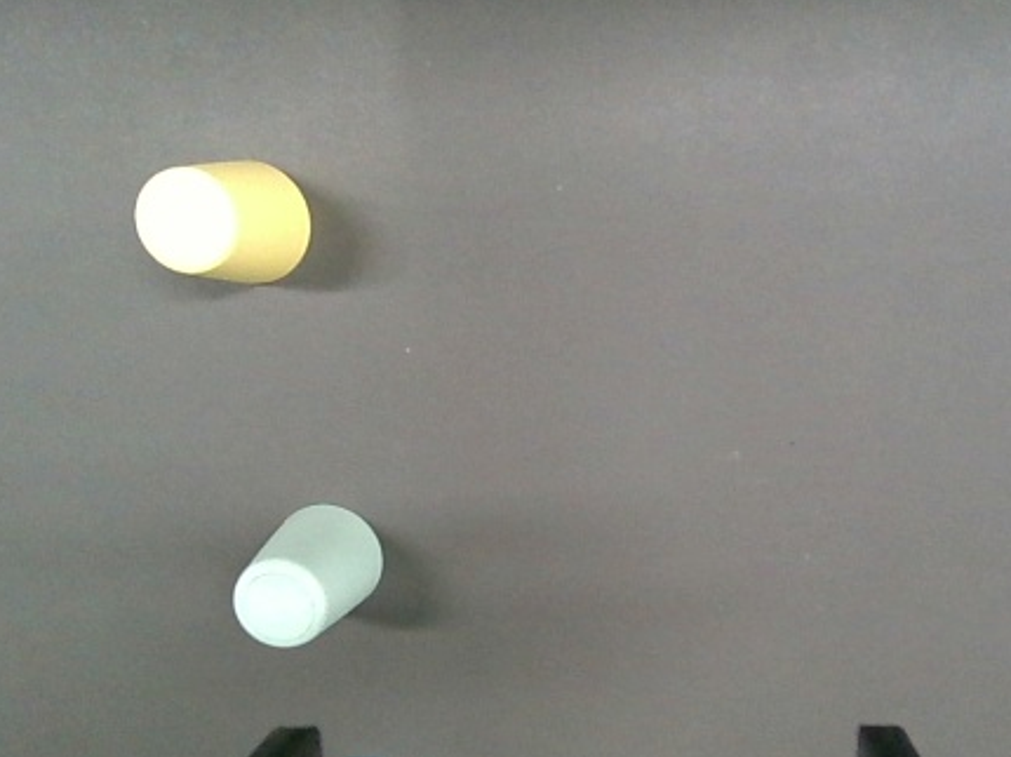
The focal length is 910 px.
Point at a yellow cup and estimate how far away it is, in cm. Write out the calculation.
Location: (231, 222)
Edge pixels: (137, 222), (309, 222)
Apparent size = 309 - 137 = 172 px
Physical size ≈ 10.0 cm
Distance = focal length × physical size / apparent size = 910 × 10.0 / 172 = 52.9 cm
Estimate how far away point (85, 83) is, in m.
0.553
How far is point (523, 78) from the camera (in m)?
0.548
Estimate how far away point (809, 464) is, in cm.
60.0
